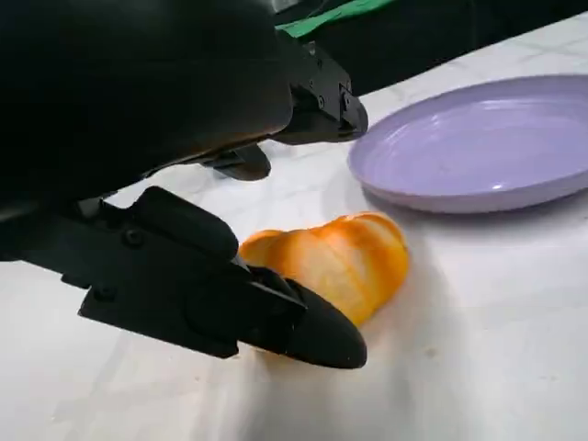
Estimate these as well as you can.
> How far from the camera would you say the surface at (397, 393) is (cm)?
I'd say 15.0cm.
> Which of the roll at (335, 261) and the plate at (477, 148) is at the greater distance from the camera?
The plate is further away.
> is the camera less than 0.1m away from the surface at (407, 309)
No.
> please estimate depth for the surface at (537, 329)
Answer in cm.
About 15.1cm from the camera.
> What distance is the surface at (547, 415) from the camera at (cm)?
It's 12.3cm away.
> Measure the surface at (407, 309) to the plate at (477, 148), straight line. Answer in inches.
Close to 6.7in.
